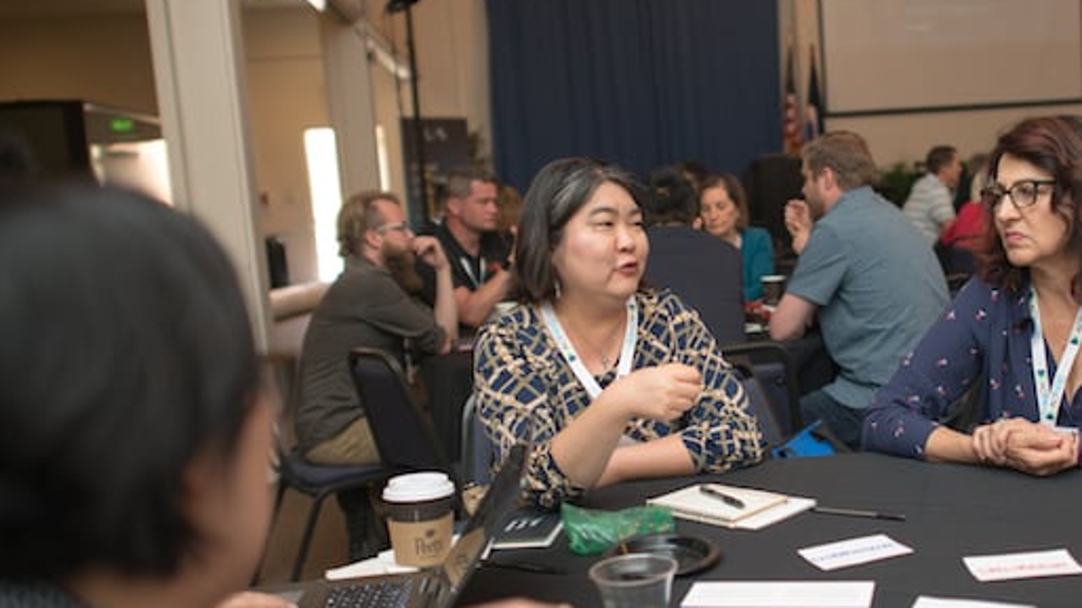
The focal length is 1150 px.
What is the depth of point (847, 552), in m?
1.650
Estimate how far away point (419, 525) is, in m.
1.745
